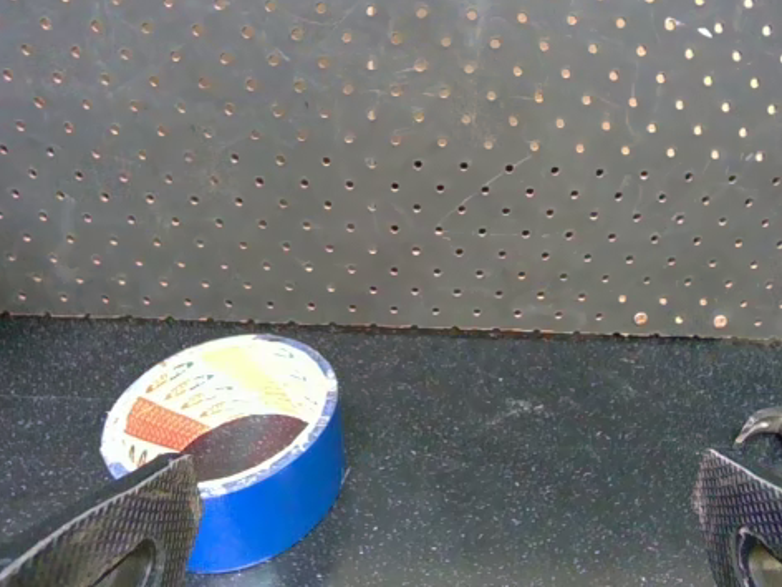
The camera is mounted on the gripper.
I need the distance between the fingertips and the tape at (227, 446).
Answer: Approximately 0.202 metres.
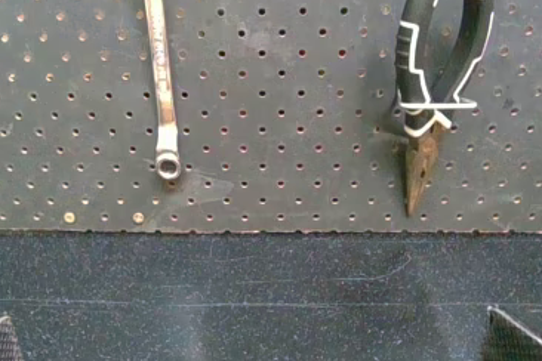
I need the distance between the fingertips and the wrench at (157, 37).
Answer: Approximately 0.246 metres.
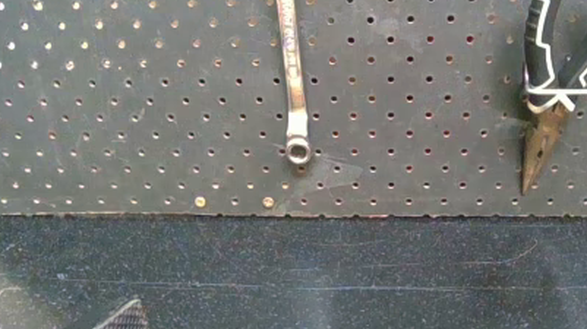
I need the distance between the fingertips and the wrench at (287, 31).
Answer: Approximately 0.245 metres.
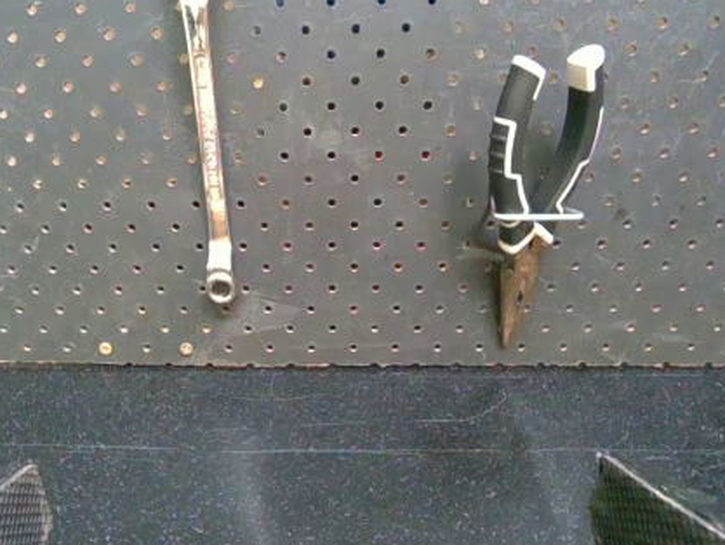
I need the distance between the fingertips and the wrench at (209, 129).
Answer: Approximately 0.246 metres.
